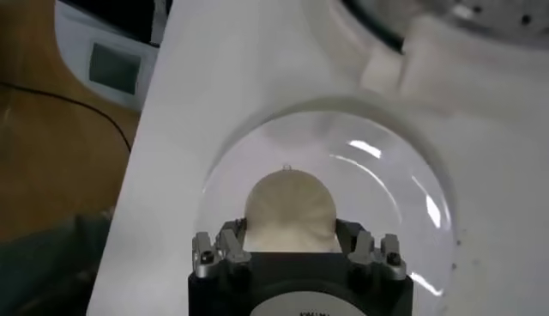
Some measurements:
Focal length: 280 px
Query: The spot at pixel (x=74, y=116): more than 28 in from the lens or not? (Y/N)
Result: Y
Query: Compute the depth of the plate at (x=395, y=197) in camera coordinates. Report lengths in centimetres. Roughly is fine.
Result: 35 cm
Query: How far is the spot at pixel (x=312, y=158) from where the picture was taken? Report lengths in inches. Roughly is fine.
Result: 14 in
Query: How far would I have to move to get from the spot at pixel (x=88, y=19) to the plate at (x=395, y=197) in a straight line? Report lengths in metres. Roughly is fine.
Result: 1.04 m
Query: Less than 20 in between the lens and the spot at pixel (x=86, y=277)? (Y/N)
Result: N
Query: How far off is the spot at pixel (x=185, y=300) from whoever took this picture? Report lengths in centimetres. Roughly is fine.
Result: 38 cm
